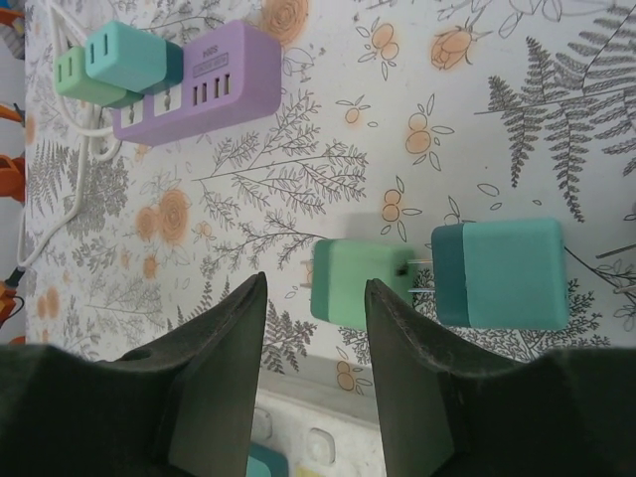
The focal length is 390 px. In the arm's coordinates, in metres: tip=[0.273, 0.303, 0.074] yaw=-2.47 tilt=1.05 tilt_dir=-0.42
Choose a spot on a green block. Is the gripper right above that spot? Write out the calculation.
Green block: pixel (345, 263)
Spot straight below the gripper: (395, 275)
Offset right in the picture ≈ -0.011 m
Offset up in the picture ≈ 0.007 m
Picture right, in the arm's axes = (cos(yaw), sin(yaw)) = (cos(-2.47), sin(-2.47)) = (-0.783, -0.622)
Picture up, in the arm's axes = (-sin(yaw), cos(yaw)) = (0.622, -0.783)
Move = offset right · picture right + offset up · picture up = -0.011 · (-0.783, -0.622) + 0.007 · (0.622, -0.783) = (0.013, 0.001) m
Target = tip + move = (0.273, 0.303) + (0.013, 0.001) = (0.286, 0.304) m
Distance to move = √(0.013² + 0.001²) = 0.013 m
Lined up (within 0.02 m)? 0.013 < 0.02, so yes
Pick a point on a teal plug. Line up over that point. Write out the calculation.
Teal plug: pixel (131, 59)
Spot straight below the gripper: (395, 275)
Offset right in the picture ≈ -0.135 m
Offset up in the picture ≈ 0.125 m
Picture right, in the arm's axes = (cos(yaw), sin(yaw)) = (cos(-2.47), sin(-2.47)) = (-0.783, -0.622)
Picture up, in the arm's axes = (-sin(yaw), cos(yaw)) = (0.622, -0.783)
Move = offset right · picture right + offset up · picture up = -0.135 · (-0.783, -0.622) + 0.125 · (0.622, -0.783) = (0.183, -0.014) m
Target = tip + move = (0.273, 0.303) + (0.183, -0.014) = (0.456, 0.289) m
Distance to move = √(0.183² + (-0.014)²) = 0.184 m
Lined up to begin with (within 0.02 m)? 0.184 ≥ 0.02, so no
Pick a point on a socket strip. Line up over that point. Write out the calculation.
Socket strip: pixel (231, 86)
Spot straight below the gripper: (395, 275)
Offset right in the picture ≈ -0.088 m
Offset up in the picture ≈ 0.108 m
Picture right, in the arm's axes = (cos(yaw), sin(yaw)) = (cos(-2.47), sin(-2.47)) = (-0.783, -0.622)
Picture up, in the arm's axes = (-sin(yaw), cos(yaw)) = (0.622, -0.783)
Move = offset right · picture right + offset up · picture up = -0.088 · (-0.783, -0.622) + 0.108 · (0.622, -0.783) = (0.136, -0.030) m
Target = tip + move = (0.273, 0.303) + (0.136, -0.030) = (0.409, 0.273) m
Distance to move = √(0.136² + (-0.030)²) = 0.139 m
Lined up to begin with (within 0.02 m)? 0.139 ≥ 0.02, so no
